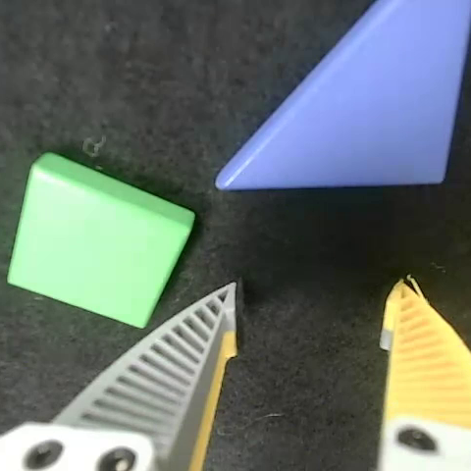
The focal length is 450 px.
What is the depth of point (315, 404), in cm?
14.5
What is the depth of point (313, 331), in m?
0.128
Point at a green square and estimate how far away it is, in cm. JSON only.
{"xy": [96, 236], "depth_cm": 10.2}
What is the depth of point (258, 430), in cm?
15.4
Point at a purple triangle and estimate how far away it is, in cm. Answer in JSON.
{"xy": [371, 107], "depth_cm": 8.5}
